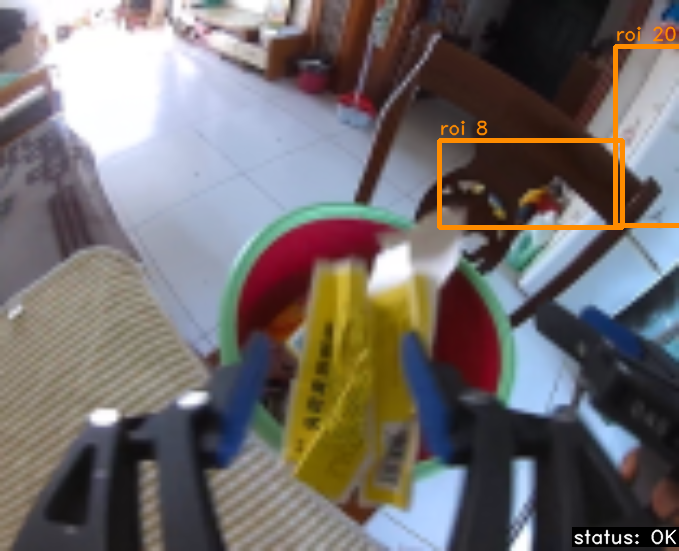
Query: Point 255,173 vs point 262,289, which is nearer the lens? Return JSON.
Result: {"estimate": "point 262,289"}
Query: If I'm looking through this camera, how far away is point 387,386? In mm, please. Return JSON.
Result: {"estimate_mm": 130}
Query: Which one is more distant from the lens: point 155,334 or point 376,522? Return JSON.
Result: {"estimate": "point 376,522"}
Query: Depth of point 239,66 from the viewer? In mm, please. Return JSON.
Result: {"estimate_mm": 2156}
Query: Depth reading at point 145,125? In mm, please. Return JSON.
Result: {"estimate_mm": 1520}
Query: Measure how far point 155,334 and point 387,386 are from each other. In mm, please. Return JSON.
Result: {"estimate_mm": 209}
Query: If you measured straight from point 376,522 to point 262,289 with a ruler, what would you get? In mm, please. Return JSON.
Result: {"estimate_mm": 898}
